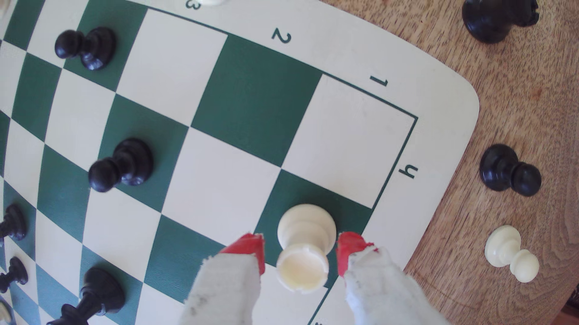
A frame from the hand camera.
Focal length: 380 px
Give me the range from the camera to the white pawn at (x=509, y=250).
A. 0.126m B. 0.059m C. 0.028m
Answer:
A.
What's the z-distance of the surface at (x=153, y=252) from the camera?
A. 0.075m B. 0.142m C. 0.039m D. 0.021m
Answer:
B.
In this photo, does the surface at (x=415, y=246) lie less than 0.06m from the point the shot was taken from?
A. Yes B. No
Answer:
B.
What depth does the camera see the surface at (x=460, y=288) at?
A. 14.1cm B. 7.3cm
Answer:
A.
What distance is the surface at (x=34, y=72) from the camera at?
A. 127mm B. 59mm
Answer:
A.
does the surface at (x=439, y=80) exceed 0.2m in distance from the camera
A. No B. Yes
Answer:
A.
